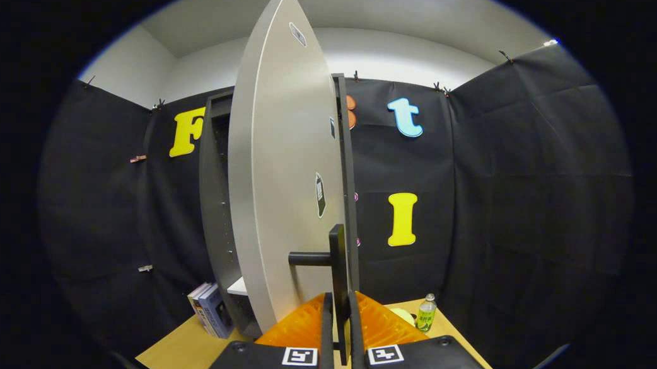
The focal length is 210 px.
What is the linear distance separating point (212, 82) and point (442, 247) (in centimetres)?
170.7

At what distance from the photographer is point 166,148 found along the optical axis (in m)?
0.873

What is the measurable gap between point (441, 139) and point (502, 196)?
46.3 cm

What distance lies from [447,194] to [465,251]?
1.199 feet

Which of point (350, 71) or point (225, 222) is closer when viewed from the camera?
point (225, 222)

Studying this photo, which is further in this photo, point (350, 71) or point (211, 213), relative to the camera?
point (350, 71)

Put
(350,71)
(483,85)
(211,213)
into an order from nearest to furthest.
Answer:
(211,213), (483,85), (350,71)

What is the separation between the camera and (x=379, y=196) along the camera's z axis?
91.5cm

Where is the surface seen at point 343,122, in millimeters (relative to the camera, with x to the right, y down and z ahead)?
(28, -143, 396)

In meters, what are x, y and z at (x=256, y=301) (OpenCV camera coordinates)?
(-0.046, 0.081, 0.102)

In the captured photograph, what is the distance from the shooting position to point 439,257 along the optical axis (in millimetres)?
905

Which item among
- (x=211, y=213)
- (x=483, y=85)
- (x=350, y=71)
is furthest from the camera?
(x=350, y=71)

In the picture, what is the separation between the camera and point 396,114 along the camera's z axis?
0.940m

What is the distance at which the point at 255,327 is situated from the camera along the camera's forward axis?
471mm

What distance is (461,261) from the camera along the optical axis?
860 mm

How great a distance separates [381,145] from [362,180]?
0.690 ft

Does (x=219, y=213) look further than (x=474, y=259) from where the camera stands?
No

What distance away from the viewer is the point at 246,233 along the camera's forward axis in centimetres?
10.6

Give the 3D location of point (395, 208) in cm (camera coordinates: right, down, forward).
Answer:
(31.0, 12.1, 91.5)

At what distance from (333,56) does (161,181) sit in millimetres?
1227

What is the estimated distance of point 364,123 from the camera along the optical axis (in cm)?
93.3

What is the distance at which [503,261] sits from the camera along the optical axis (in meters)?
0.610

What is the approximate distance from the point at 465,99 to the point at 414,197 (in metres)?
0.692
